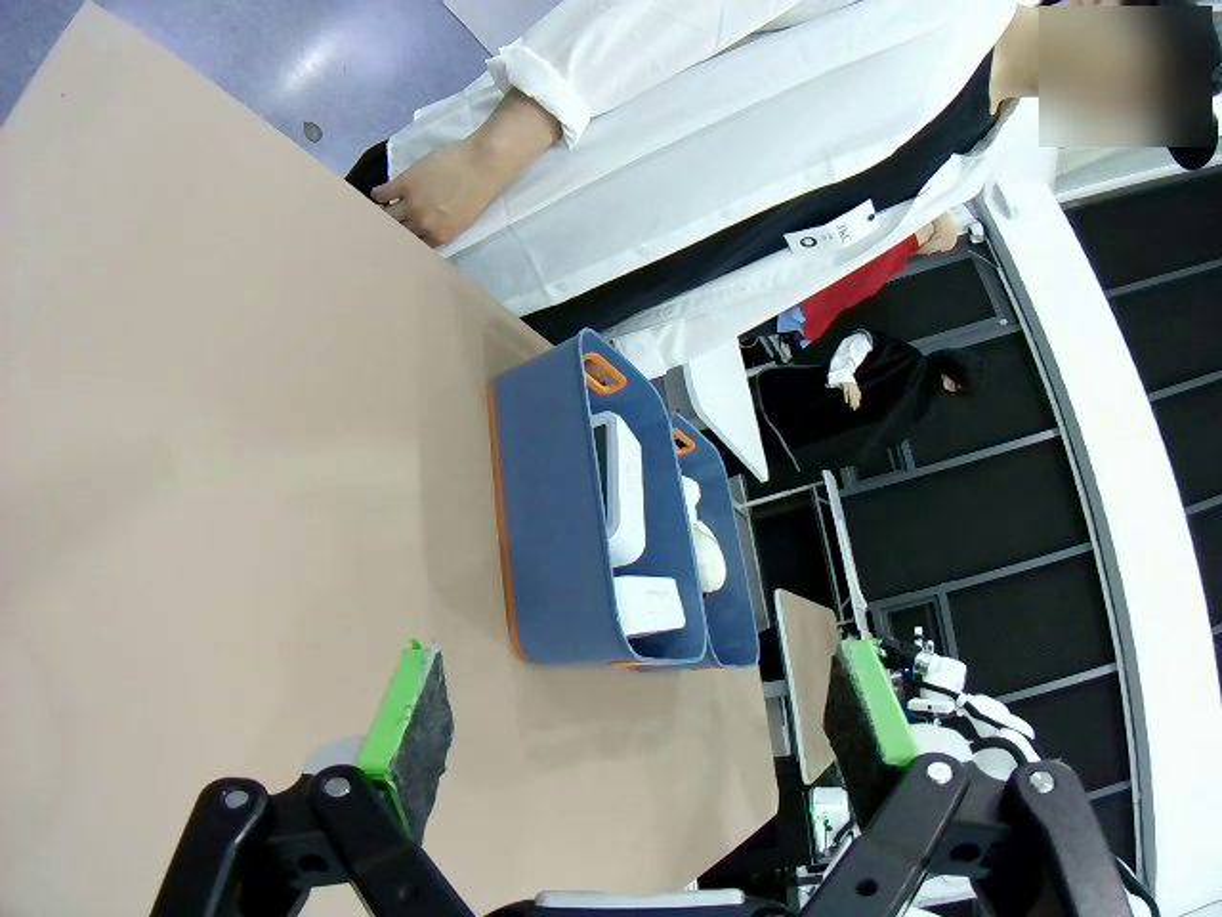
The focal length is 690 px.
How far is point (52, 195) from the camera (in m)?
0.238
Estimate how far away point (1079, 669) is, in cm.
393.3
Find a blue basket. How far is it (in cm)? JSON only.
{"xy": [545, 402], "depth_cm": 55.0}
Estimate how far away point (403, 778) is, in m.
0.104
